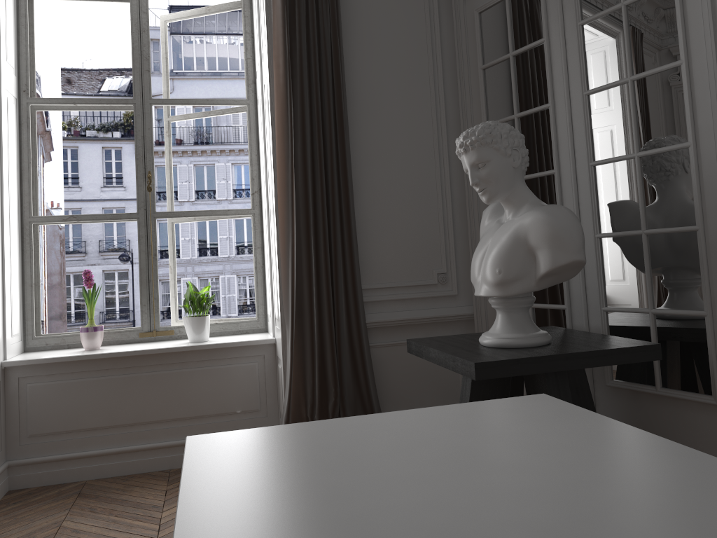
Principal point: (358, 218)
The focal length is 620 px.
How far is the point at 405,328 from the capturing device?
11.7 feet

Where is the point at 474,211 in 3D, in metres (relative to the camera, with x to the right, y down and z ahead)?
(0.67, -0.04, 3.57)

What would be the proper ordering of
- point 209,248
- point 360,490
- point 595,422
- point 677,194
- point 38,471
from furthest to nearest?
point 209,248 > point 38,471 > point 677,194 > point 595,422 > point 360,490

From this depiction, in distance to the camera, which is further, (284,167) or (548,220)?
(284,167)

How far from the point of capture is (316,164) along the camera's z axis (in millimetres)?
3417

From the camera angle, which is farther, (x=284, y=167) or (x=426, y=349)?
(x=284, y=167)

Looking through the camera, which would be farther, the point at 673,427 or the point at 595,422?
the point at 673,427

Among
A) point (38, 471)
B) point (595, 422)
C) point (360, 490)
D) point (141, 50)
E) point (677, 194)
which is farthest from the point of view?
point (141, 50)

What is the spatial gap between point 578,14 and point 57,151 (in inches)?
214

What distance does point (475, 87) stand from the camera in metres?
3.57

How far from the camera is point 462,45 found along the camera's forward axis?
3.63 m

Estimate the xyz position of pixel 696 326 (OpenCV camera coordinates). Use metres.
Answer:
(1.33, 0.42, 2.45)

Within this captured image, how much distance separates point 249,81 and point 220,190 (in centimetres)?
291

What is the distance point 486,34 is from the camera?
348 centimetres

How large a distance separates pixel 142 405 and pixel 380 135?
2070 mm

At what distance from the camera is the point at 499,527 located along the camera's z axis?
84 cm

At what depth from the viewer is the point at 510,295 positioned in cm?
238

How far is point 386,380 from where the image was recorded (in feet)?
11.5

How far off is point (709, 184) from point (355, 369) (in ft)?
6.36

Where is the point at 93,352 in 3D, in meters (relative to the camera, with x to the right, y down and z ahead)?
(-1.50, 0.76, 3.50)

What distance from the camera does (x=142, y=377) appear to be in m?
3.54

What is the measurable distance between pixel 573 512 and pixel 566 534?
7cm

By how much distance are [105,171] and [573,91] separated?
518 cm
